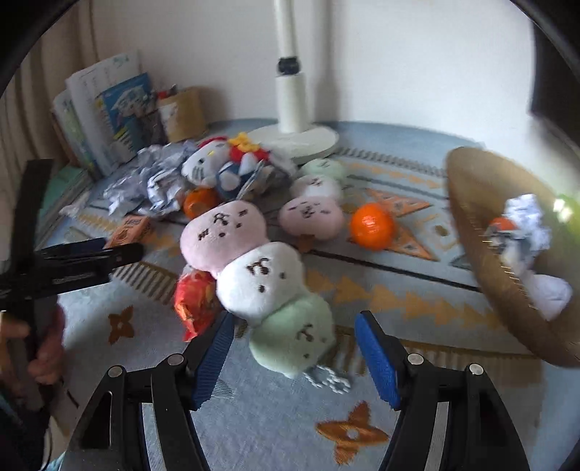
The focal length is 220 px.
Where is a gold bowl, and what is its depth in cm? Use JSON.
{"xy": [474, 207], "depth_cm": 19.7}
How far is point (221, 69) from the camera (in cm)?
33.2
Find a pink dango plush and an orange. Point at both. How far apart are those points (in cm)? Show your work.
Pink dango plush: at (232, 229), depth ≈ 12.3 cm
Orange: at (373, 228), depth ≈ 16.6 cm
Offset in the image plane ≈ 9.8 cm
Depth offset = 16.6 − 12.3 = 4.3 cm
Distance = √(offset in the image plane² + depth offset²) = √(9.8² + 4.3²) = 10.7 cm
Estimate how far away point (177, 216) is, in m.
0.241
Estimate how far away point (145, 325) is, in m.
0.153
